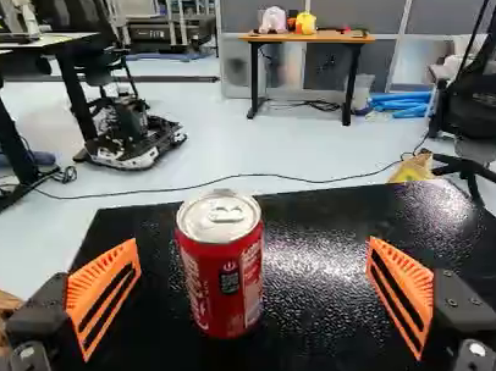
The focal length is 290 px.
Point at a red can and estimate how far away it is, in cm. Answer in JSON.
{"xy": [218, 225], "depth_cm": 18.3}
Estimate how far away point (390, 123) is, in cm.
259.2
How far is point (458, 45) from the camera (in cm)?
200.3
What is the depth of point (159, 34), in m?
4.788
